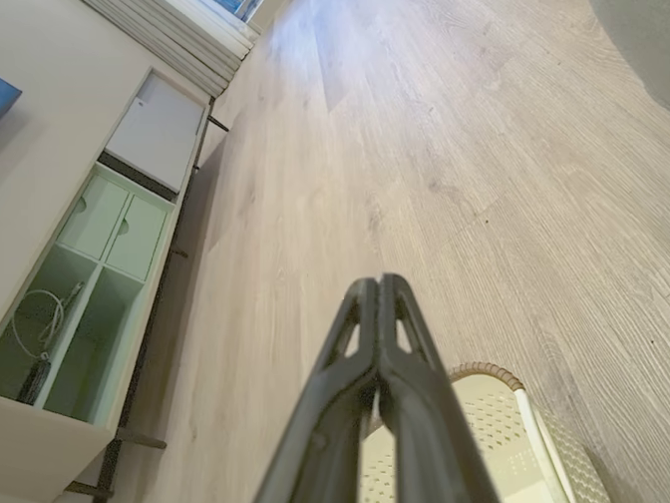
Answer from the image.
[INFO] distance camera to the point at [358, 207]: 1.2 meters
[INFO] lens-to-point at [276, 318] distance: 1.3 meters
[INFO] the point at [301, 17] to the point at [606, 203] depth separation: 2.2 meters
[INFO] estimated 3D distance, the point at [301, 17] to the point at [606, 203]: 2.7 meters
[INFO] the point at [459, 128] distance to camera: 1.0 meters
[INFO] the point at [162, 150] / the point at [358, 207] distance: 1.4 meters
